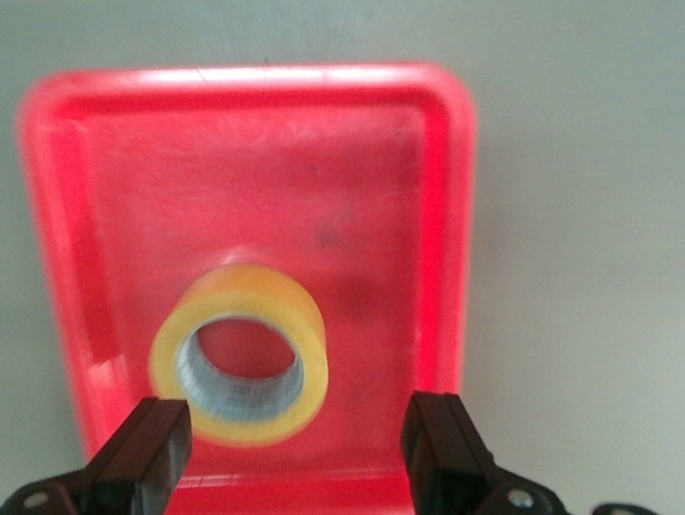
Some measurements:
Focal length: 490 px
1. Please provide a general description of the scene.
A roll of yellow tape rests in a red tray with rounded corners, which sits on a plain grey surface. Two black gripper fingers extend into view from the bottom of the image.
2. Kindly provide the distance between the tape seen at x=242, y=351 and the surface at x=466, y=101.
~22.9 cm
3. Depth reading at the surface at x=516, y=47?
~30.3 cm
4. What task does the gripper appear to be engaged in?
The gripper appears to be either reaching for an item or has just put it down.
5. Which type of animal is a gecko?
A reptile, specifically a lizard.
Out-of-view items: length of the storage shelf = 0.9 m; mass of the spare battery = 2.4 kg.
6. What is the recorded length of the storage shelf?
The recorded length of the storage shelf is 0.9 m.
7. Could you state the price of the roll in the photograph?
The photograph cannot show its price.
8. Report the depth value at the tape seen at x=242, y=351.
~35.9 cm
